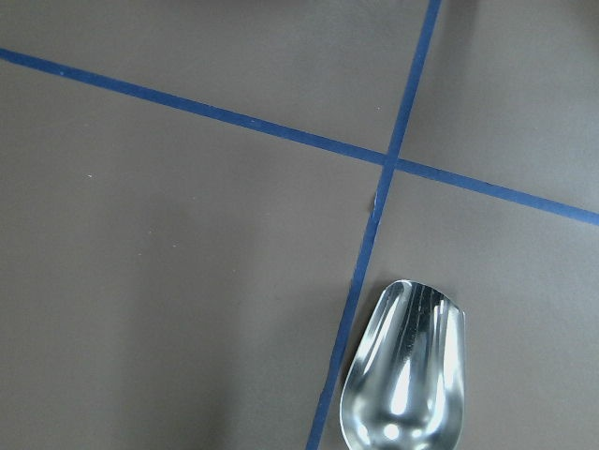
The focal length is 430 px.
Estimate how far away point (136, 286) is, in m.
0.362
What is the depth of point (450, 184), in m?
0.371
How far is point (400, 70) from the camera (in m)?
0.370
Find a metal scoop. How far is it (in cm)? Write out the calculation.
Pixel: (402, 397)
Edge pixels: (352, 365), (463, 365)
Size in pixels = 463 - 352 = 111 px
True size ≈ 9.2 cm
Distance from the camera = focal length * true size / size in pixels = 430 * 9.2 / 111 = 35.6 cm
